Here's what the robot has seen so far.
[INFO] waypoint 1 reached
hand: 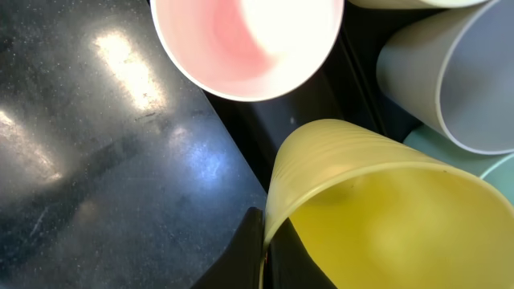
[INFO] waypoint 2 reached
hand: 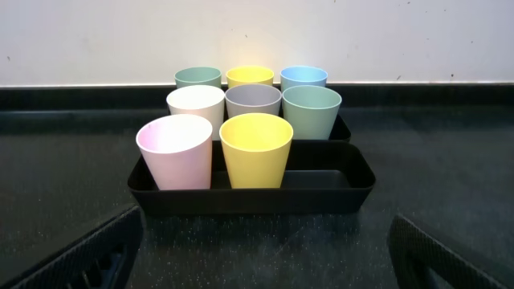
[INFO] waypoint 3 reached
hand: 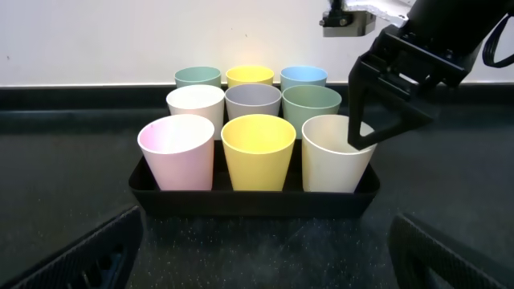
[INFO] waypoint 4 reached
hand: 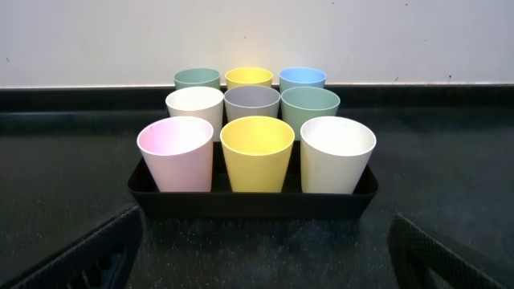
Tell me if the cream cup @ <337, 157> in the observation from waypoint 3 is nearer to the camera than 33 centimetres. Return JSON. {"result": true}
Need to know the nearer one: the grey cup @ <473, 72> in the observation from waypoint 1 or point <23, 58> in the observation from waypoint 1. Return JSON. {"result": "grey cup @ <473, 72> in the observation from waypoint 1"}
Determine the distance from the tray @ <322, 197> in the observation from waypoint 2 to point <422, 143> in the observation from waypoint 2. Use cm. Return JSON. {"result_cm": 25.2}
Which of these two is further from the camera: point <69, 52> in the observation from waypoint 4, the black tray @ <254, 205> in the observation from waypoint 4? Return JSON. {"result": "point <69, 52> in the observation from waypoint 4"}
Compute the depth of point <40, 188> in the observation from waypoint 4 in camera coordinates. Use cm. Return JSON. {"result_cm": 32.8}
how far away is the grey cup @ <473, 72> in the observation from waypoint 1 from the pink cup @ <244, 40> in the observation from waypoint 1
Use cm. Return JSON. {"result_cm": 14.8}
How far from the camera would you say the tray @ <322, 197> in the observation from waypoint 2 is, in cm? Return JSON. {"result_cm": 26.5}
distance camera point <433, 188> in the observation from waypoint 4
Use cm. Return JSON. {"result_cm": 32.6}
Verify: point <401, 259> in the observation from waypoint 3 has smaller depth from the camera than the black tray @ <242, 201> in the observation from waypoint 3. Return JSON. {"result": true}
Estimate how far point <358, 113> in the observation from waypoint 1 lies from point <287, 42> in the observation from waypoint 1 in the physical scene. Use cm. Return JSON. {"result_cm": 8.0}
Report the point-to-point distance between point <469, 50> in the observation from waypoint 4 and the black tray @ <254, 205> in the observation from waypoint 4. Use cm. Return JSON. {"result_cm": 48.9}
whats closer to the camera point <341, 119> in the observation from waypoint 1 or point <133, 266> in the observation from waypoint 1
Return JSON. {"result": "point <341, 119> in the observation from waypoint 1"}
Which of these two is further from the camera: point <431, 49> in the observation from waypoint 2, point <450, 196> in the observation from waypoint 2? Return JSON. {"result": "point <431, 49> in the observation from waypoint 2"}
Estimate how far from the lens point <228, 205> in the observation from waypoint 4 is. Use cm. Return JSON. {"result_cm": 27.1}
